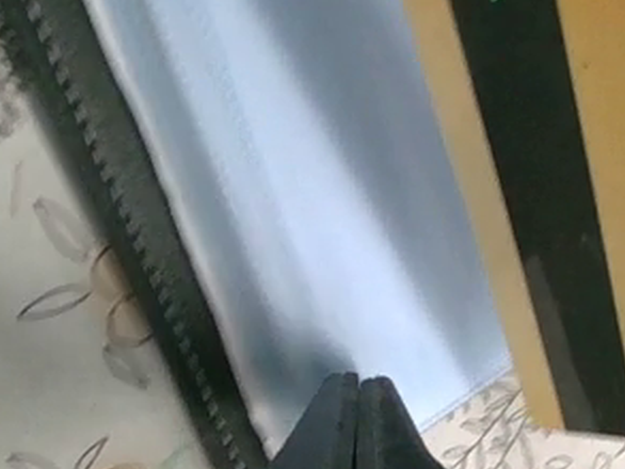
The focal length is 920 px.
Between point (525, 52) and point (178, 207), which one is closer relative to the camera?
point (525, 52)

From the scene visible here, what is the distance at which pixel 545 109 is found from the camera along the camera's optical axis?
0.110 meters

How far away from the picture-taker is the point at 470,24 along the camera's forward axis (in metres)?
0.107

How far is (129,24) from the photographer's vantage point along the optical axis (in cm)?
13.2

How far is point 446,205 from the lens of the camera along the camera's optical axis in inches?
6.29

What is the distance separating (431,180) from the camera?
0.516 ft

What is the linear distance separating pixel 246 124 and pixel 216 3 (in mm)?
18

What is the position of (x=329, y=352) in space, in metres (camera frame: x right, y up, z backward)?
(0.003, -0.020, -0.154)

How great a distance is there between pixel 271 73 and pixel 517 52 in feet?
0.153

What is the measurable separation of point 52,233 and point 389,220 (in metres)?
0.054

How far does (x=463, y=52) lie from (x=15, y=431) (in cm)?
8.4

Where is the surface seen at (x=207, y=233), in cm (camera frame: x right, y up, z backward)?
(-1.6, 0.0, -14.2)

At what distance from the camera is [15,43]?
132mm

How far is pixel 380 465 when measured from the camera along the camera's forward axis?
0.331 ft

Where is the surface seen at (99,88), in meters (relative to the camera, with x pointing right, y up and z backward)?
(-0.030, 0.021, -0.133)

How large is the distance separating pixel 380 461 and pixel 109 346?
0.186 ft

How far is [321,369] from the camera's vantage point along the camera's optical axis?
154 millimetres

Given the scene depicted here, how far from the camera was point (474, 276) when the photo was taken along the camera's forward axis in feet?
0.541

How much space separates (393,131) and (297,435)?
6.0 centimetres

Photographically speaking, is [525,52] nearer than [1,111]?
Yes

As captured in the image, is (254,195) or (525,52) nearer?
(525,52)
